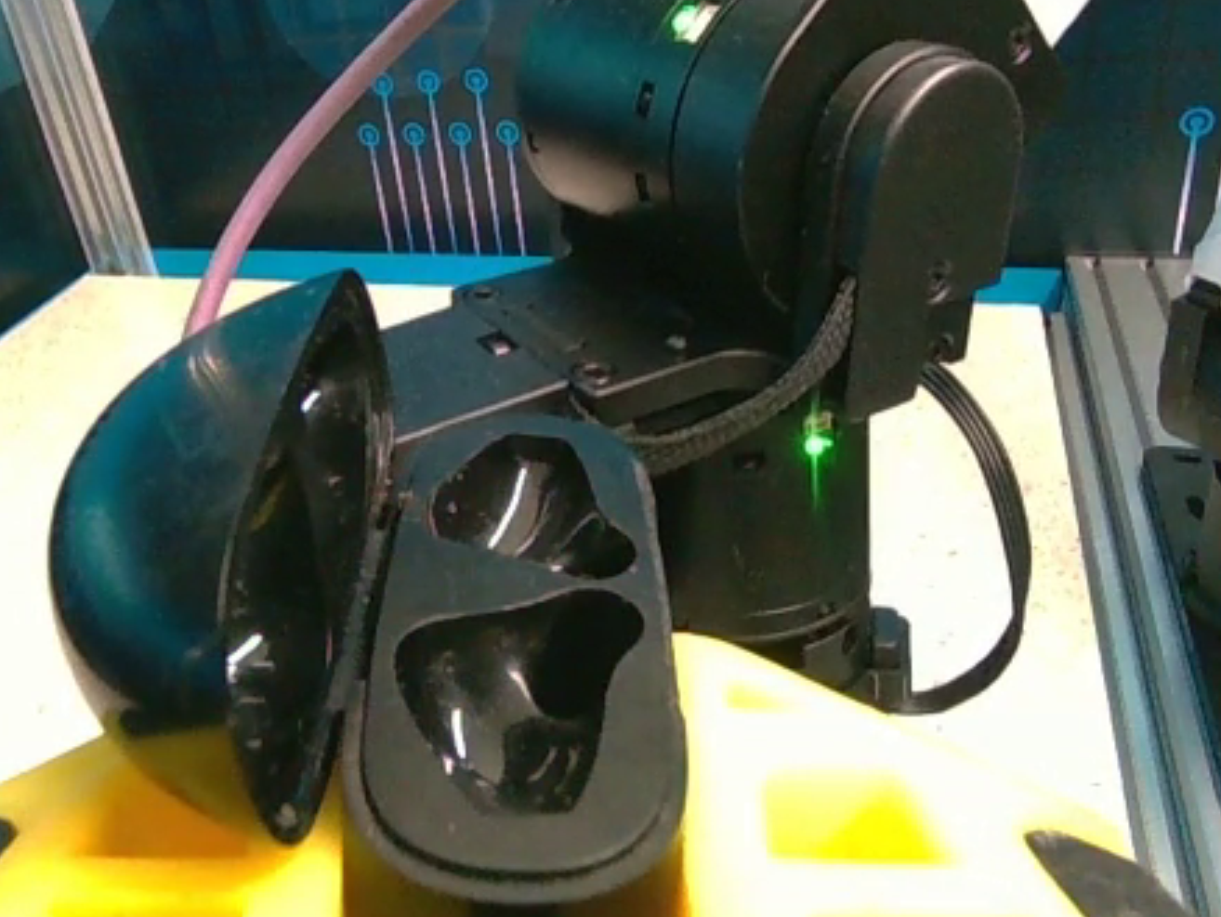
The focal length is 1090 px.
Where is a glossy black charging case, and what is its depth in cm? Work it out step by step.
Position in the image: (271, 578)
Edge pixels: (92, 427), (682, 792)
Apparent span = √((682 − 92)² + (792 − 427)²) = 694 px
Physical span ≈ 4.1 cm
Distance from the camera = focal length × physical span ÷ apparent span = 1090 × 4.1 ÷ 694 = 6.4 cm
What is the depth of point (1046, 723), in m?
0.388
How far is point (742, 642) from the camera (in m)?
0.204
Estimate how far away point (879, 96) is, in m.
0.155
